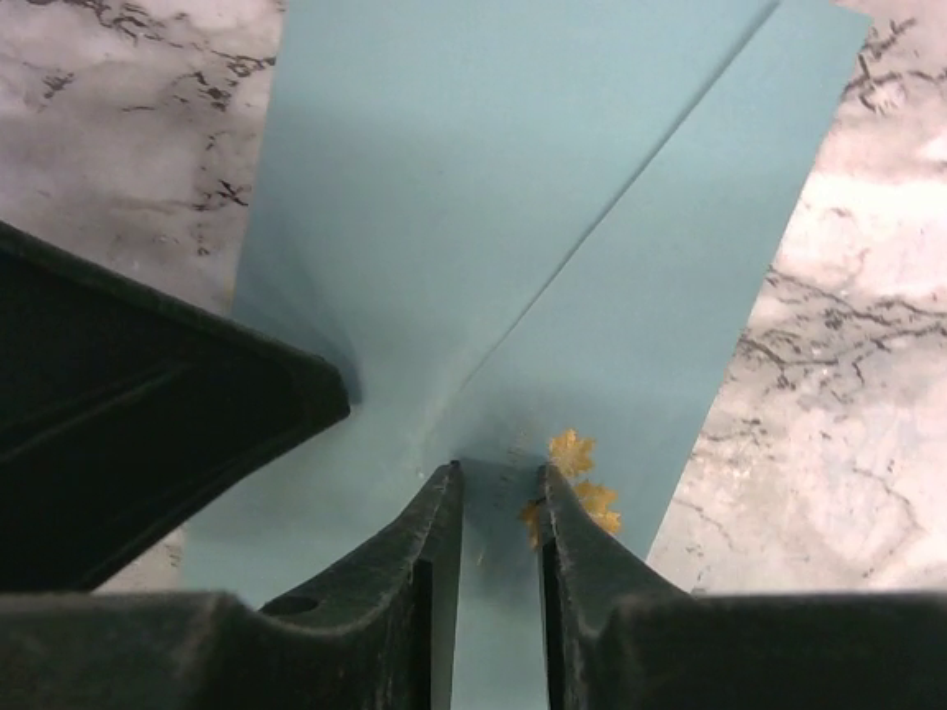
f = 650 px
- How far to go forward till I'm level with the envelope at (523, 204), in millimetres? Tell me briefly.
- The along-axis distance from the fingertips to the envelope at (523, 204) works out to 38 mm.
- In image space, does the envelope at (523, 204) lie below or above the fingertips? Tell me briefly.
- The envelope at (523, 204) appears above the fingertips in the shot.
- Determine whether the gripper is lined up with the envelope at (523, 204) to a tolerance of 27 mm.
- no
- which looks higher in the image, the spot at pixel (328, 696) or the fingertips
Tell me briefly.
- The fingertips are higher in the image.
